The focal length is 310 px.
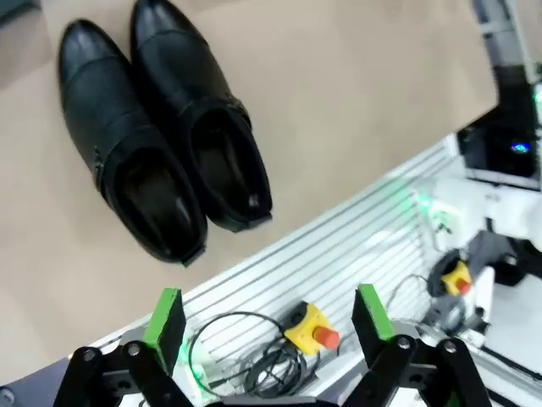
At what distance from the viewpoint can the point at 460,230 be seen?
67.7cm

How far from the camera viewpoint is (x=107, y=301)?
1.027 ft

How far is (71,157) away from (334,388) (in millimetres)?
671

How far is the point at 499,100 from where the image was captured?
1.342 m

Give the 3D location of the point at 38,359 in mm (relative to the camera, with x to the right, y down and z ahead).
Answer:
(-298, 195, 278)

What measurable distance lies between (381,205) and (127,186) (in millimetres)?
553

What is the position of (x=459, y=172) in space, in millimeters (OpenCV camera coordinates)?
(524, -99, 739)

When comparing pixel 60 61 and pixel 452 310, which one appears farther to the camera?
pixel 452 310

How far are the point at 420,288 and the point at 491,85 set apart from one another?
0.589 m

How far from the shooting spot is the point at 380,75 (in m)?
0.429

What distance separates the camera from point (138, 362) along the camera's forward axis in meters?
0.085

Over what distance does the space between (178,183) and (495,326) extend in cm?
333.3

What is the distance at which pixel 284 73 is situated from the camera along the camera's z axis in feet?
1.186

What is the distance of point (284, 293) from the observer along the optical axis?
575 mm

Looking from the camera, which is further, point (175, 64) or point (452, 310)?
point (452, 310)

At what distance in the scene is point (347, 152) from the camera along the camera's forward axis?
1.382ft

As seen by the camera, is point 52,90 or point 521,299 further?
point 521,299
